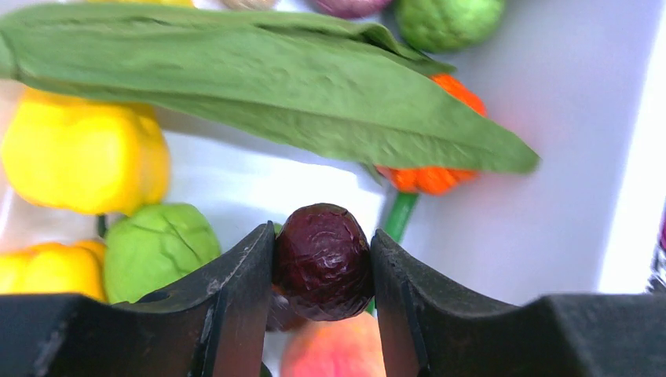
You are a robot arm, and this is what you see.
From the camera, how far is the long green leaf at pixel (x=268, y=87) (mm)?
173 millimetres
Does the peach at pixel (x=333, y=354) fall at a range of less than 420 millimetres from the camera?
Yes
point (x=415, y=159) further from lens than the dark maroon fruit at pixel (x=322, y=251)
Yes
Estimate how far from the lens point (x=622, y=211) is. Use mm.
139 millimetres
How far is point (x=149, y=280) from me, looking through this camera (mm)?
174 millimetres
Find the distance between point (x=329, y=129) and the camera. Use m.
0.197 metres
